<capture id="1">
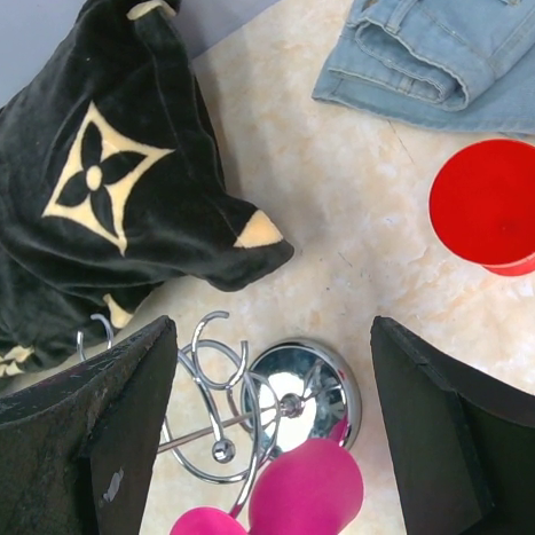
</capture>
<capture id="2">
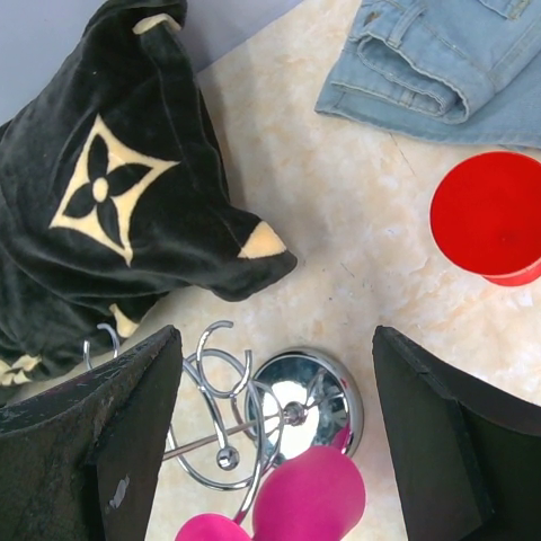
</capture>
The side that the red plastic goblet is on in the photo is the right.
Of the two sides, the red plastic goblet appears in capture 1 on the right.
